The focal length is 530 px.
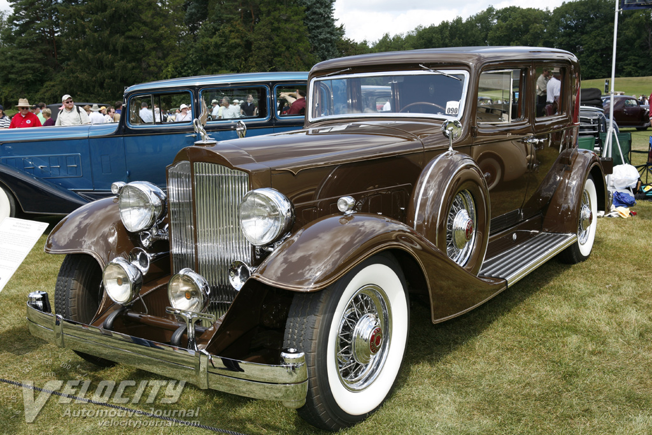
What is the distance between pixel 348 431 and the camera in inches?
97.7

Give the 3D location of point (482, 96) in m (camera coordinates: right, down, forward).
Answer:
(1.15, -0.89, 3.90)

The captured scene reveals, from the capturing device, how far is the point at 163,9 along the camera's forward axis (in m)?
36.8

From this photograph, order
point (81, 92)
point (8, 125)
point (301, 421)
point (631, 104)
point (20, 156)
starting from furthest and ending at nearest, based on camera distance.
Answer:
point (81, 92), point (631, 104), point (8, 125), point (20, 156), point (301, 421)

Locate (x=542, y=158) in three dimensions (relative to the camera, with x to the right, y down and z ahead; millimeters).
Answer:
(1890, -516, 4641)

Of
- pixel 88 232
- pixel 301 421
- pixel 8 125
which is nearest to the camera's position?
pixel 301 421

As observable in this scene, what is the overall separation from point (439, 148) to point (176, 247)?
1.82m

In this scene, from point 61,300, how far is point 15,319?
4.11 feet

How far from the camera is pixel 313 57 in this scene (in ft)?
116

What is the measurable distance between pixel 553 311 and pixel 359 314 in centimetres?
210

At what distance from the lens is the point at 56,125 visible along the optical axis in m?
8.87

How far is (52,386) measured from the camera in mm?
3051

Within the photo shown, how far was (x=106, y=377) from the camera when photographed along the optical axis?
3156mm

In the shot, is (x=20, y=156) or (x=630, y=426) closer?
(x=630, y=426)

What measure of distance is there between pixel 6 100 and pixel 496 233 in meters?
43.9

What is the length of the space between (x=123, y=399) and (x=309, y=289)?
144cm

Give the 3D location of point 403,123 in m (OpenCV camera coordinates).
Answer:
(0.56, -0.67, 3.79)

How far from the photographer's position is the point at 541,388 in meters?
2.88

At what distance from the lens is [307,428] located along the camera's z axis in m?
2.55

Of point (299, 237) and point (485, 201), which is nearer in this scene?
point (299, 237)

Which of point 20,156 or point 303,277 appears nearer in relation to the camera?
point 303,277

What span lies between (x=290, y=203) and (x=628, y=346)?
241cm

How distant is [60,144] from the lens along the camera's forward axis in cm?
764
